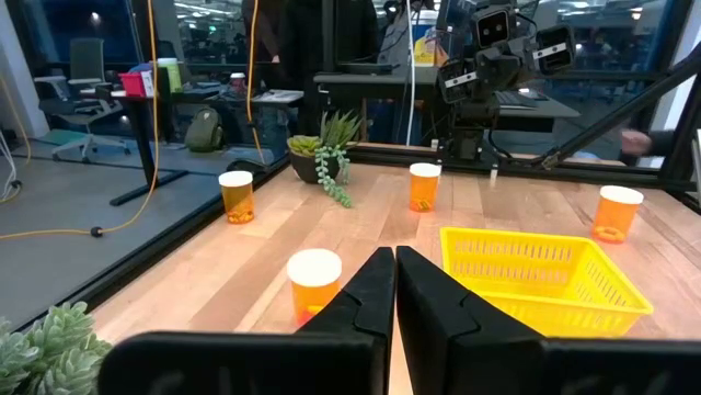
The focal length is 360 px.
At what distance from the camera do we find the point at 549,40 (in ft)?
1.651

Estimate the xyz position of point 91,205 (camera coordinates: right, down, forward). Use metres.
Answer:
(-1.885, 0.036, 2.525)

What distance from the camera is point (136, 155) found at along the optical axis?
11.453 feet

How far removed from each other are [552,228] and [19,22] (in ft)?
16.347

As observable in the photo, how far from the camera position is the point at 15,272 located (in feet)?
5.867

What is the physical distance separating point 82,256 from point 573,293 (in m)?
2.327

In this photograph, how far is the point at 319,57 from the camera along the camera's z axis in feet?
3.845

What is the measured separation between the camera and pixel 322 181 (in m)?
0.616

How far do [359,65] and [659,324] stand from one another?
103.1cm

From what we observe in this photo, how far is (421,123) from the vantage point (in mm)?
1087

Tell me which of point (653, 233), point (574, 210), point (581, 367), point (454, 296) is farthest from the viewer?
point (574, 210)

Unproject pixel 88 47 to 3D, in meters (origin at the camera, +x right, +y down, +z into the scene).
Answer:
(-2.185, -1.257, 2.888)

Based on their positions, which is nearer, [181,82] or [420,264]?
[420,264]

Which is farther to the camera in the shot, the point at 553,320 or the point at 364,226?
the point at 364,226

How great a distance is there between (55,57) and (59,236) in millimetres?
2696

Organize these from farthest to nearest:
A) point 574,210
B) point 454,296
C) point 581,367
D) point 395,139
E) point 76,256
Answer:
point 76,256 > point 395,139 > point 574,210 > point 454,296 > point 581,367

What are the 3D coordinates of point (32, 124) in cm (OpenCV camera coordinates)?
(-335.4, -79.4, 366.5)

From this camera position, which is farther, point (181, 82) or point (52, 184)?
point (52, 184)

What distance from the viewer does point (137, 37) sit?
3506mm

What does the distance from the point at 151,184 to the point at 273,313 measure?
276.2 cm

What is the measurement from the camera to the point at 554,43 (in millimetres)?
502

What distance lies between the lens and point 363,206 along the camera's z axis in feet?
1.877

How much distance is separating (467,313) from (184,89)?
2.523 m
